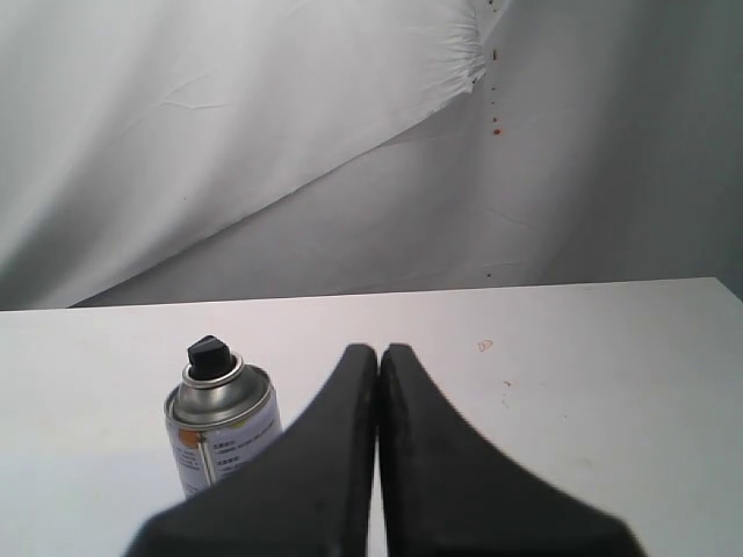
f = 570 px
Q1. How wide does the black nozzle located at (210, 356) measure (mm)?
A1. About 22 mm, judging by the image.

